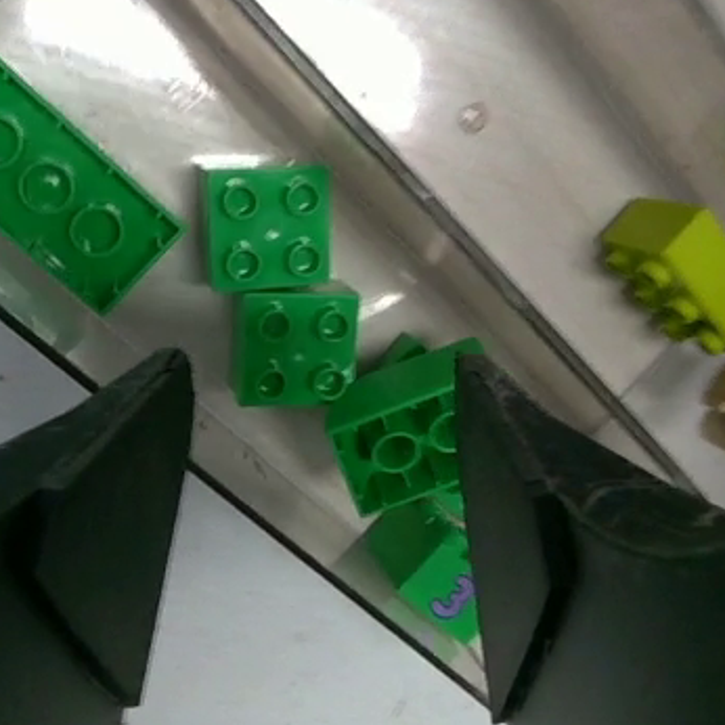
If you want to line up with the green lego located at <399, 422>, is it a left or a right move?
right
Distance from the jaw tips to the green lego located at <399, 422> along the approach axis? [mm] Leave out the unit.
28
